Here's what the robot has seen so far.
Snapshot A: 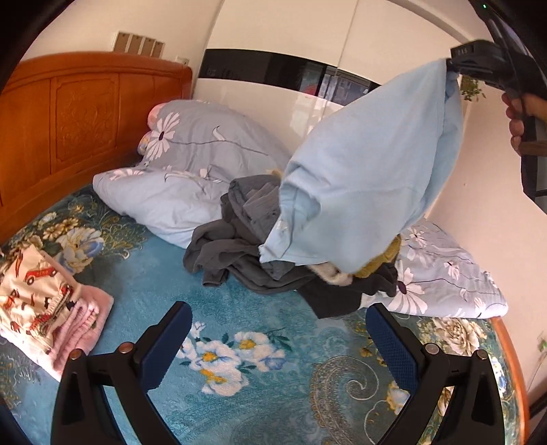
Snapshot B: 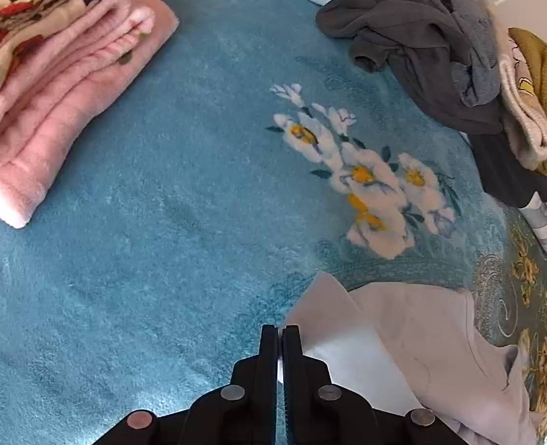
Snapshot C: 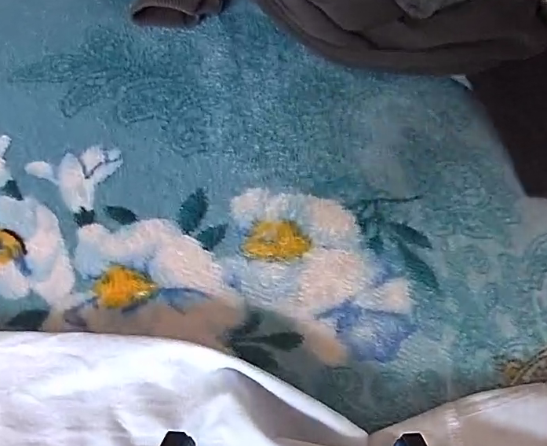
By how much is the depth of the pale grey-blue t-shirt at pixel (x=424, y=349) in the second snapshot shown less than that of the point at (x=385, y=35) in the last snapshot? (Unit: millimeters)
45
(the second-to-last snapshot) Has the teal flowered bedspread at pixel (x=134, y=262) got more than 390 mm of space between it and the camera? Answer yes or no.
no
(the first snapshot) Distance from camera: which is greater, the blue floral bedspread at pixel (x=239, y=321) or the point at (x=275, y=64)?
point at (x=275, y=64)
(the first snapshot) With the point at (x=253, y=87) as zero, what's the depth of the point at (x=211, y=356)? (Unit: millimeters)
-979
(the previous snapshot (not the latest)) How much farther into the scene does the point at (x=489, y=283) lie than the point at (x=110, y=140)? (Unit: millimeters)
118
